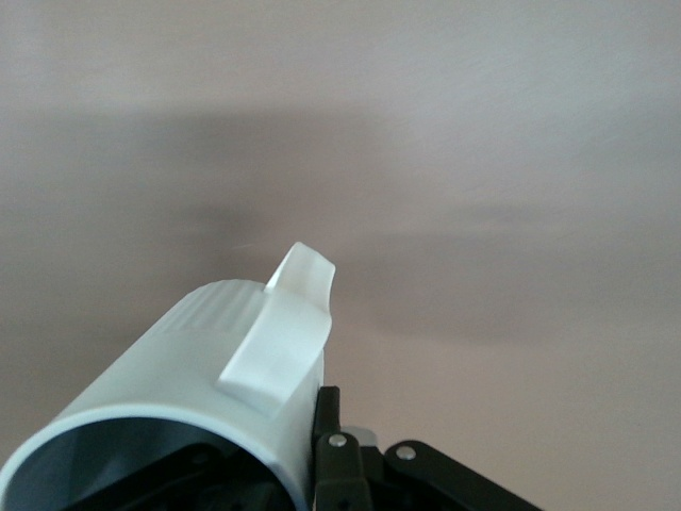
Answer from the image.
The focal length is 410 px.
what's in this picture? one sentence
A white, open-ended, cup-like object with a handle sits at a black gripper, with a smooth beige-grey surface showing soft reflections behind it.
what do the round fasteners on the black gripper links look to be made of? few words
Silvery metal
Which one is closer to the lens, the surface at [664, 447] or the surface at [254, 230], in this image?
The nearer one is the surface at [254, 230].
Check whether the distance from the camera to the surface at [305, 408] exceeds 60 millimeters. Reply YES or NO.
YES
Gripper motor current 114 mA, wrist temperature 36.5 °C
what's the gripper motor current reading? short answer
114 mA
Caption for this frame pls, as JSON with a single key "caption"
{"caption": "White hollow cylinder with a side handle at a black gripper, over a plain shiny surface"}
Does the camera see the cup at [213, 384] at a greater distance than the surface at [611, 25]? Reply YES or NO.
NO
